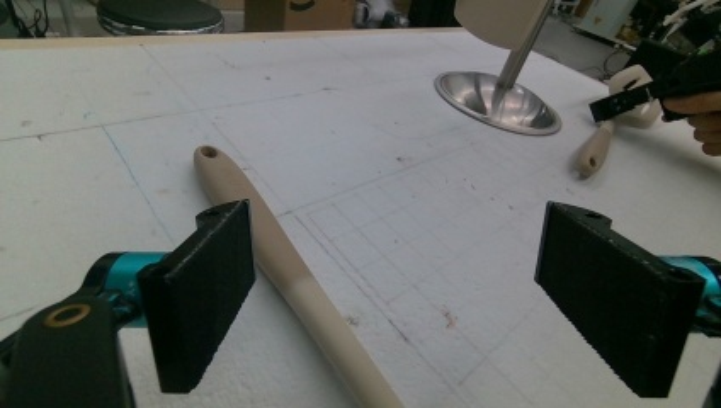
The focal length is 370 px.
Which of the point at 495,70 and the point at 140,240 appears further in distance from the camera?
the point at 495,70

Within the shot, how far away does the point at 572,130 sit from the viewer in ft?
1.343

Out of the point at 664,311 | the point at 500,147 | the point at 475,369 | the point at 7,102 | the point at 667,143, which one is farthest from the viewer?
the point at 667,143

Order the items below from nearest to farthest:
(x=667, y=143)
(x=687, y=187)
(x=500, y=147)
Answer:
(x=500, y=147) < (x=687, y=187) < (x=667, y=143)

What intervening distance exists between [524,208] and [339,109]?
17.3cm

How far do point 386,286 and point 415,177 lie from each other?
105mm

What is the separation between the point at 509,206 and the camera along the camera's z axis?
10.57 inches

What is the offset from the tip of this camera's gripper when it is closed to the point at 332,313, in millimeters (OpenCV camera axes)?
(-21, 39, 41)

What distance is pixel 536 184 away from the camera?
0.302 meters

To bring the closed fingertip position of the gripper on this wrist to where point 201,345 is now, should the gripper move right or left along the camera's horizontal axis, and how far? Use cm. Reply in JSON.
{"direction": "left", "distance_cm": 4.1}

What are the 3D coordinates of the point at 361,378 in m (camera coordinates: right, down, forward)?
(0.000, 0.065, 0.138)

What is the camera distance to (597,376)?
17.7cm

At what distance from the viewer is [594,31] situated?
3575mm

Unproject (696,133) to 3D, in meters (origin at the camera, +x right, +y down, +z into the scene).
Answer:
(0.369, -0.077, 0.403)

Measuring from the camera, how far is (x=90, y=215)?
0.611 ft

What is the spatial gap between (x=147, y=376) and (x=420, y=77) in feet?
1.293

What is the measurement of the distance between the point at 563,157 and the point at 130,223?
0.357m

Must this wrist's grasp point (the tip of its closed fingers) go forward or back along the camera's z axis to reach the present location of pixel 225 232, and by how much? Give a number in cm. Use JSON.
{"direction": "back", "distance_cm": 2.8}

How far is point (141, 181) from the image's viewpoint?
21.1cm

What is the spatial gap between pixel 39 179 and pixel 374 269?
0.186m

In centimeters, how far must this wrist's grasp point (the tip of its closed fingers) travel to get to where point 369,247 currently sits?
9.8

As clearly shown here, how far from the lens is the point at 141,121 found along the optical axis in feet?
0.834

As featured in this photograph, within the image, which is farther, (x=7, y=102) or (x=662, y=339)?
(x=7, y=102)

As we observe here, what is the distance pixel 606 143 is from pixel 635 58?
282.2 cm

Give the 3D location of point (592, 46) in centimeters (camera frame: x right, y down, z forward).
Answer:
(225.0, -152.6, 355.4)

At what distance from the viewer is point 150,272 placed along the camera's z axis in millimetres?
65

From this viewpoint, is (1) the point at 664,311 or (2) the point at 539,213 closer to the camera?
(1) the point at 664,311
